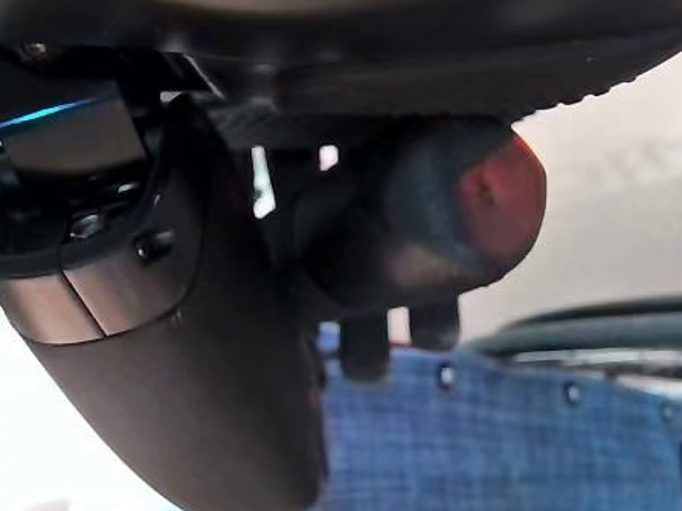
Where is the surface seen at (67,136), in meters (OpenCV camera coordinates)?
(-0.032, -0.014, 0.053)

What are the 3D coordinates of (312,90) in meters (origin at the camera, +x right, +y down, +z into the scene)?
(-0.004, -0.020, 0.059)

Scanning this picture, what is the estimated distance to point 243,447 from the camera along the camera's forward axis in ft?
0.252

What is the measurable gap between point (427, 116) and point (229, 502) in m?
0.075

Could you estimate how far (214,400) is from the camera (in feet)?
0.228

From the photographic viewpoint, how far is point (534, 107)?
0.068 m

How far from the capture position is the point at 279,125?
0.079m

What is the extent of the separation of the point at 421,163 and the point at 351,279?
2.0 centimetres

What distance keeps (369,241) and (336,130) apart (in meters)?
0.020

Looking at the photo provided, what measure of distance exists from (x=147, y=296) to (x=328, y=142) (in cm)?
4.0

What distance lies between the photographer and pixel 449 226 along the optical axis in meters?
0.067

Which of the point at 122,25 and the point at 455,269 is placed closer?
the point at 122,25

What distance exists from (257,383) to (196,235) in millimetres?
28

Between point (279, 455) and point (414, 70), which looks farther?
point (279, 455)

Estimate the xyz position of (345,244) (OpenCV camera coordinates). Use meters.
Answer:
(0.001, -0.002, 0.074)

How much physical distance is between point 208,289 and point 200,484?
40mm

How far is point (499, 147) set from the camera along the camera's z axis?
7.1cm

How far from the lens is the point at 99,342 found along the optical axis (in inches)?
2.33

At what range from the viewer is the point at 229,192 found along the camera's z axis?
69mm

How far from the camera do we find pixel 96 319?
0.187ft

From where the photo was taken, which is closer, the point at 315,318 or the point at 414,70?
the point at 414,70
